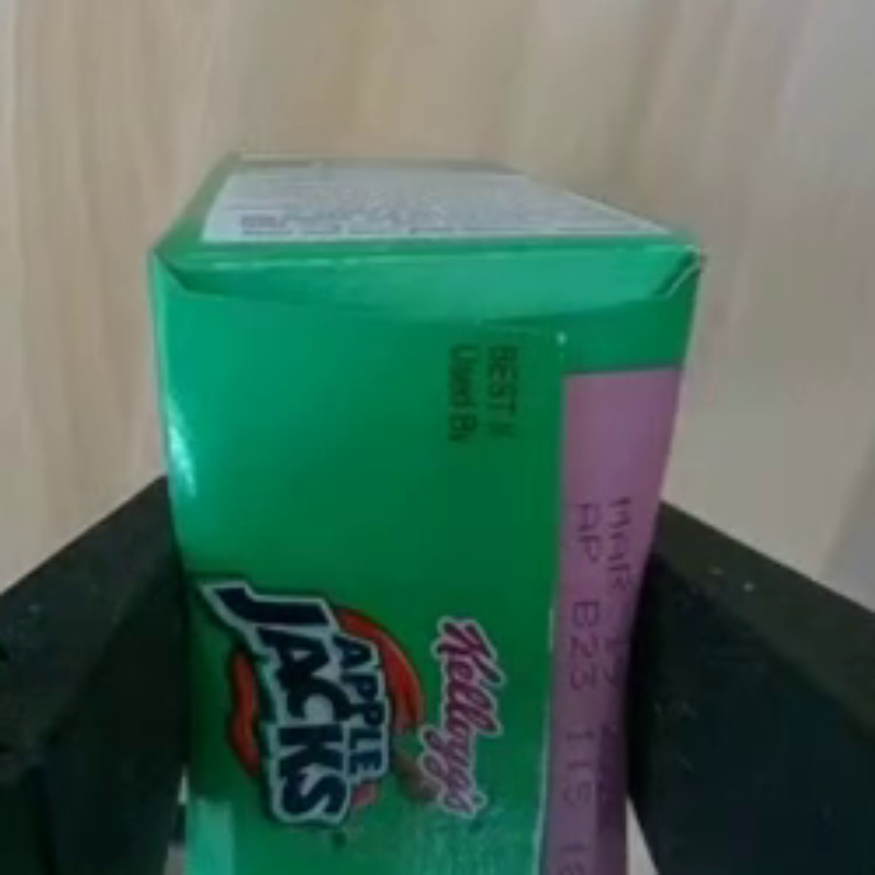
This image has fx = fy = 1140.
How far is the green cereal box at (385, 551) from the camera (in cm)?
8.5
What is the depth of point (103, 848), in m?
0.07
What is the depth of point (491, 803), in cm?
8.6
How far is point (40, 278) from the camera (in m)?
0.24
